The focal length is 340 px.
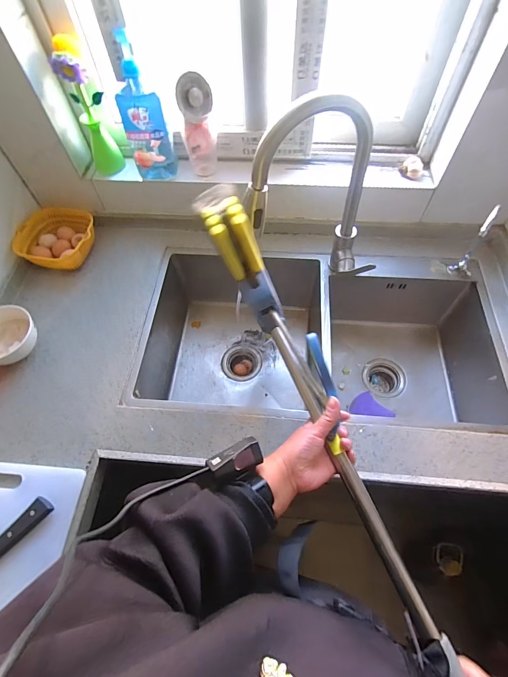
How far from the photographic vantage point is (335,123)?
0.746 meters

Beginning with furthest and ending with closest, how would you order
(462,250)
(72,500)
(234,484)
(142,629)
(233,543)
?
1. (462,250)
2. (72,500)
3. (234,484)
4. (233,543)
5. (142,629)

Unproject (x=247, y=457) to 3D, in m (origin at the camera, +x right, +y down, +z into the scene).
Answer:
(-0.008, 0.149, 0.427)

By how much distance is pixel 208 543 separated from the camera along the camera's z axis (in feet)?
1.135

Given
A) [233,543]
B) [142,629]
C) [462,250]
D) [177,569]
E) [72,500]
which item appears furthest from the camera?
[462,250]

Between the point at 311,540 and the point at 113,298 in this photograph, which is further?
the point at 311,540

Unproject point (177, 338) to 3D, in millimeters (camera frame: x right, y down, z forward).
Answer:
(-211, 1, 944)

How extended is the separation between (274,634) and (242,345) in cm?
77.1

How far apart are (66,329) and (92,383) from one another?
0.159 meters

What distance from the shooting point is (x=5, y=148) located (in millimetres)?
760

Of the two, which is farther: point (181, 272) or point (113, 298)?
point (181, 272)

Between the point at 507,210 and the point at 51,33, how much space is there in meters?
1.013

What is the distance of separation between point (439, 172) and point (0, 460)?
3.449 ft

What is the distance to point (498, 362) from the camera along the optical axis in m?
0.689

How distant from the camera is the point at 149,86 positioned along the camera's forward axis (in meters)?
0.684

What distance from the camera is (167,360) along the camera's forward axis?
892 mm

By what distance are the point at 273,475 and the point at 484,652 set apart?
1004mm

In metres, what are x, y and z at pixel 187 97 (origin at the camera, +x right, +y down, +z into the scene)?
(-0.127, -0.466, 0.658)

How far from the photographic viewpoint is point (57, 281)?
81.0 cm

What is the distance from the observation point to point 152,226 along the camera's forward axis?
867 millimetres

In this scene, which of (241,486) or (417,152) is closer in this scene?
(241,486)

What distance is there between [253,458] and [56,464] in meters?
0.406

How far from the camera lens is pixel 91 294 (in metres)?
0.792
